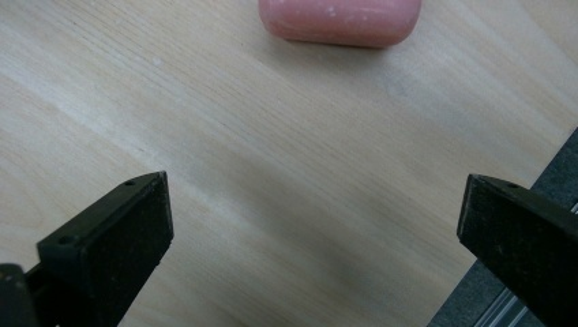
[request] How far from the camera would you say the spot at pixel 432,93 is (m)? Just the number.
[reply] 0.123
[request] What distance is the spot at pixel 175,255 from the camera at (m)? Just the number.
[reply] 0.135
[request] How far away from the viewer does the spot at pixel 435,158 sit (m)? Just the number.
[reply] 0.126
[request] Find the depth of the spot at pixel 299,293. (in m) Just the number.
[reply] 0.135
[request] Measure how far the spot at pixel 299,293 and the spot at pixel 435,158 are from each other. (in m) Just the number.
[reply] 0.085
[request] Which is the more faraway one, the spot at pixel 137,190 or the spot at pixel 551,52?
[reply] spot at pixel 551,52
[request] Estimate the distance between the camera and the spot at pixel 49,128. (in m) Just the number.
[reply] 0.131
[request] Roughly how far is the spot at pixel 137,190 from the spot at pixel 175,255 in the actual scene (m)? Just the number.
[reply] 0.071
